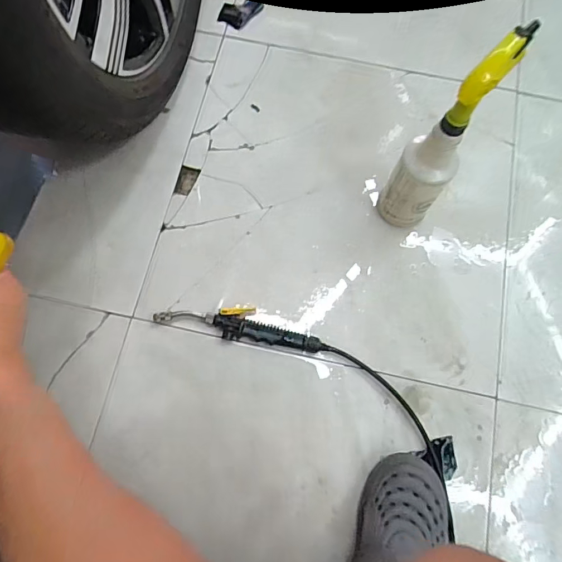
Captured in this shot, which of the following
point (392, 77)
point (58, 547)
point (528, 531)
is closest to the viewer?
point (58, 547)

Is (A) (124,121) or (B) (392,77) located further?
(B) (392,77)

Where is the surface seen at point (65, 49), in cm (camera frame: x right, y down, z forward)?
(-24.7, -26.5, 48.8)

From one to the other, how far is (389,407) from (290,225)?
13.65 inches

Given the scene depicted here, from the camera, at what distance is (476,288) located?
740mm

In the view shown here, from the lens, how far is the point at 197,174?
78.8cm

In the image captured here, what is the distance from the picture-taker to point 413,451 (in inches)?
25.49

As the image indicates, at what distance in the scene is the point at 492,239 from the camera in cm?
77.9

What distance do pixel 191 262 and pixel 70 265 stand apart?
0.20 metres

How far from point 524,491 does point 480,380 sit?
0.556 ft

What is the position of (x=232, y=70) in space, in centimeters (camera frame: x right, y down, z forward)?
(-9.8, -42.2, 85.6)

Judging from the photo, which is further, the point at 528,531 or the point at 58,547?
the point at 528,531

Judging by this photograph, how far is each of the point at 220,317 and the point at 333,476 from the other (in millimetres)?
297

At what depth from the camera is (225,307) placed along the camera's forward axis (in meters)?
0.69

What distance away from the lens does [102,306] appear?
2.309 feet

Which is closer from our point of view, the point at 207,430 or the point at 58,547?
the point at 58,547

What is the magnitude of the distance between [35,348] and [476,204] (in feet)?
2.80

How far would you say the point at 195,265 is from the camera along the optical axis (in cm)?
73.4

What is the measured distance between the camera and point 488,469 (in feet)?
2.13

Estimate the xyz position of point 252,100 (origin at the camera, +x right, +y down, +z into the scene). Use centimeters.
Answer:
(-5.6, -35.4, 83.8)

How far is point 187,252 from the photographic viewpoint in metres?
0.74

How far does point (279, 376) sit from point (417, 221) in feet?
1.20

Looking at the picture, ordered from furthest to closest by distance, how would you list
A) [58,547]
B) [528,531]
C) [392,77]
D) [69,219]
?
[392,77] > [69,219] > [528,531] > [58,547]
